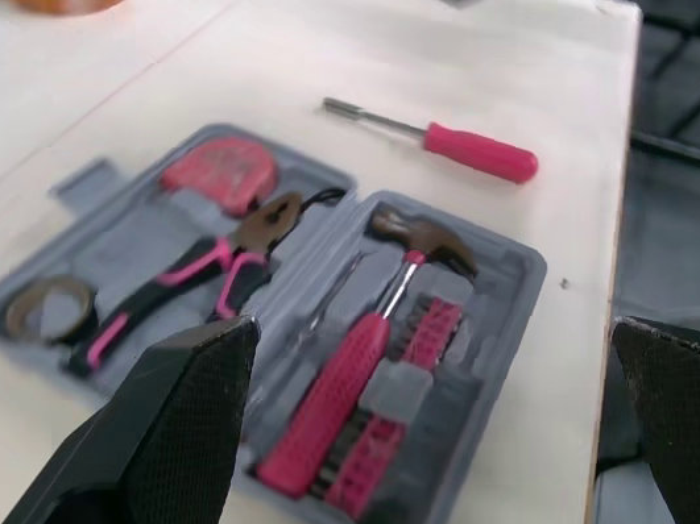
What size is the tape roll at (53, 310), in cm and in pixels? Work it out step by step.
True size: about 4.2 cm
Edges: (4, 310), (94, 310)
Size in pixels = 94 - 4 = 90 px
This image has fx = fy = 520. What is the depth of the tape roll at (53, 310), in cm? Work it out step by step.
Depth = focal length * true size / size in pixels = 520 * 4.2 / 90 = 24.3 cm
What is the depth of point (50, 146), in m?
0.345
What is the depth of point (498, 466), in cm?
24.9
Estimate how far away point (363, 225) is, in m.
0.316
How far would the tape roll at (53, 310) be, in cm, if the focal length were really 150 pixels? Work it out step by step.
Depth = focal length * true size / size in pixels = 150 * 4.2 / 90 = 7.0 cm
